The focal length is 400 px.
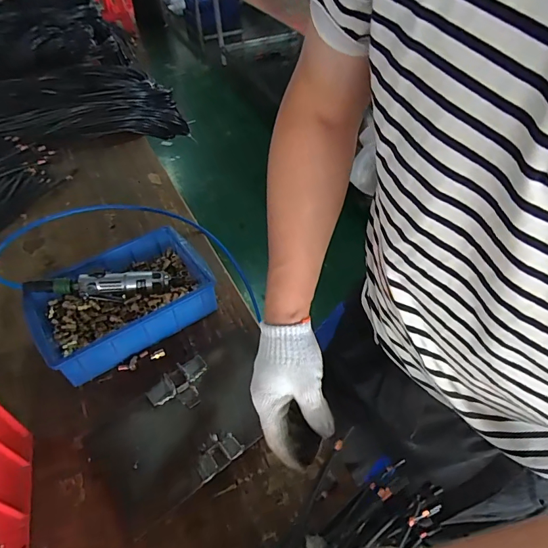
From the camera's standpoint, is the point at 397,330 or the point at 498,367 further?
the point at 397,330

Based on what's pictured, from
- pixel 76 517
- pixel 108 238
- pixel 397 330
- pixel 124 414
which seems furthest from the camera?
pixel 108 238

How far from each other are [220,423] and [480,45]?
54.5 centimetres

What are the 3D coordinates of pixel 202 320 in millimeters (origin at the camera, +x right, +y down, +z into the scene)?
(-134, 87, 735)

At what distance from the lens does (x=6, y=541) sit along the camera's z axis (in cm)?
48.3

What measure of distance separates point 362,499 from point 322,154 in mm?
431

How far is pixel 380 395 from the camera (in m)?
0.555

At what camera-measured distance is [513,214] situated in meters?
0.217

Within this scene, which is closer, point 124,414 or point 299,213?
point 299,213

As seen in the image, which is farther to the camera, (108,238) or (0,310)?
(108,238)

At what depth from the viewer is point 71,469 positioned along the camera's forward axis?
1.842 ft

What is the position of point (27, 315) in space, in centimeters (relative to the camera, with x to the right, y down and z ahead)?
(-42.3, 7.0, 67.8)

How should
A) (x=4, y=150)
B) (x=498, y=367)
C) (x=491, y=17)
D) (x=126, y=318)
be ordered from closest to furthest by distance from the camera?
(x=491, y=17)
(x=498, y=367)
(x=126, y=318)
(x=4, y=150)

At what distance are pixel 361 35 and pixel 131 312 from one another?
1.933 feet

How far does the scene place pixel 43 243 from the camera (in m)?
0.884

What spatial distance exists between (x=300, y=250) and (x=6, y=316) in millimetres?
638

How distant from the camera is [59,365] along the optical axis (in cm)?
58.8

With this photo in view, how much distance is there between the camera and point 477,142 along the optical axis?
220 millimetres

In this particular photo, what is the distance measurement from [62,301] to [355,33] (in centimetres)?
65.3

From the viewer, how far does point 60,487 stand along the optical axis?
54.7cm

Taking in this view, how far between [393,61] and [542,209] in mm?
123

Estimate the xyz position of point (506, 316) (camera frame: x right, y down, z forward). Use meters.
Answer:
(0.152, 0.028, 0.258)

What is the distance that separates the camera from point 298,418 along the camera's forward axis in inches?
18.02
